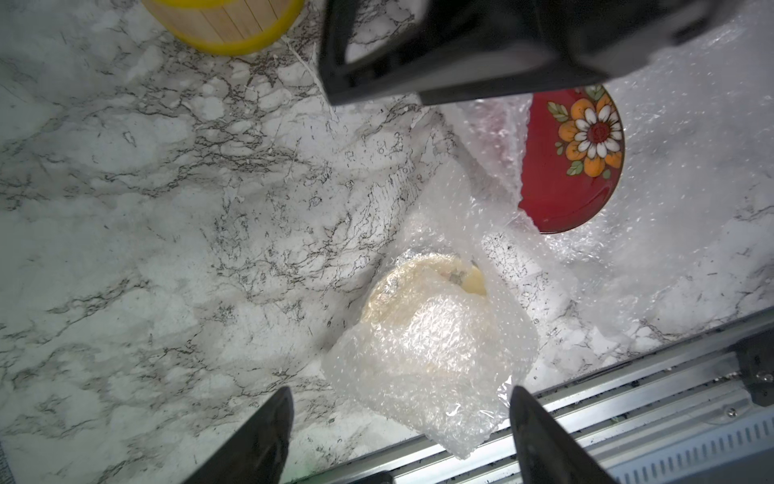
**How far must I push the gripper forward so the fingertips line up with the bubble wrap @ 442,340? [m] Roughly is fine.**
0.11 metres.

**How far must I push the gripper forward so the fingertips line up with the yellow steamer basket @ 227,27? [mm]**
230 millimetres.

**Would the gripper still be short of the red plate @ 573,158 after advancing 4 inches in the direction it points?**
Yes.

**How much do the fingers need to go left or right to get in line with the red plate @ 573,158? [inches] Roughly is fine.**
7 inches to the right.

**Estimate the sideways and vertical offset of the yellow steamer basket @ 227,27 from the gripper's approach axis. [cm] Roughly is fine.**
15 centimetres to the left, then 14 centimetres up.

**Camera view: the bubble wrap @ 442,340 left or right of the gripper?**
Right.

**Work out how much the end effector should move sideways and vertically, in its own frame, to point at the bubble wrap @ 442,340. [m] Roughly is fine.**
0.04 metres to the right, then 0.08 metres down.

